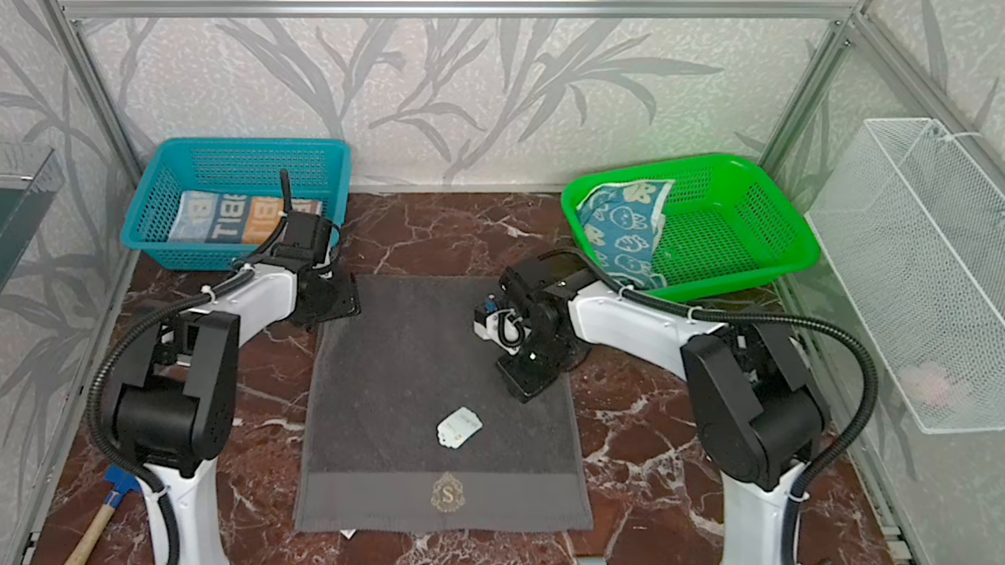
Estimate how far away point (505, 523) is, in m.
0.84
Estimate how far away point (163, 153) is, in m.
1.18
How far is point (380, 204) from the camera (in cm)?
122.3
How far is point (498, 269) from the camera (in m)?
1.12
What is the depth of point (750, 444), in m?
0.52
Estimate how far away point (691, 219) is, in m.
1.19
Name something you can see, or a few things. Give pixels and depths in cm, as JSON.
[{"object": "white wire mesh basket", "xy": [972, 313], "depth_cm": 64.5}, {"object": "pink item in wire basket", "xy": [929, 383], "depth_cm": 73.8}]
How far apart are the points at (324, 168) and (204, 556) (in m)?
0.73
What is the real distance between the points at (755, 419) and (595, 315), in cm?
19.6
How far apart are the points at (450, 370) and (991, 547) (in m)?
0.69
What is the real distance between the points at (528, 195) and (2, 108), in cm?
86.2
